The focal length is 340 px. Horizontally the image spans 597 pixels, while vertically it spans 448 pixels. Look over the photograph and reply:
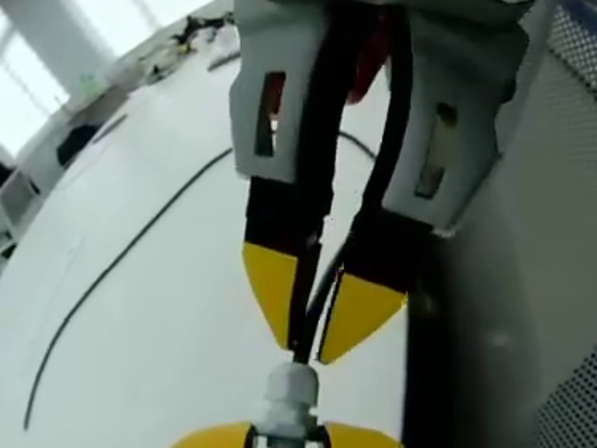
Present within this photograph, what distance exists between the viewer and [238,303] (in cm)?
29.9

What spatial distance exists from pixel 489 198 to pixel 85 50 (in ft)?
9.284

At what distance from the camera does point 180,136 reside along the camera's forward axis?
0.656 metres

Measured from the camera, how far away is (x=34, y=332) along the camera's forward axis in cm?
43.8

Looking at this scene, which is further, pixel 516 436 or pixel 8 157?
pixel 8 157

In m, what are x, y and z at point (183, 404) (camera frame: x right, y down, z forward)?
(-0.099, 0.152, 0.247)

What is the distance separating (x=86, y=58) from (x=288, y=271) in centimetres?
287.4

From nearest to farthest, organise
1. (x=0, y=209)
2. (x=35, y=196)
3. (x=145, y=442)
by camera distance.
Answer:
(x=145, y=442) → (x=0, y=209) → (x=35, y=196)

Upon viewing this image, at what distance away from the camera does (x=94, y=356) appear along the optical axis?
332 mm

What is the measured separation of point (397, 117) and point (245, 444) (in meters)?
0.101

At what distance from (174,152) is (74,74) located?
2.471 meters

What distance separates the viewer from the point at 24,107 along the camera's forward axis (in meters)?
2.359

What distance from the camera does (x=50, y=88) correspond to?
223.3 cm

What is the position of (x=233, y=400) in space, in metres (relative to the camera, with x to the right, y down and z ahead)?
(-0.051, 0.137, 0.234)

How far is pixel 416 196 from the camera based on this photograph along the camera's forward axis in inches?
3.40

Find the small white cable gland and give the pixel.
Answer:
(287,400)

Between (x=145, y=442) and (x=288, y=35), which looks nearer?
(x=288, y=35)

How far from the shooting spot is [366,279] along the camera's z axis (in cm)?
9.7
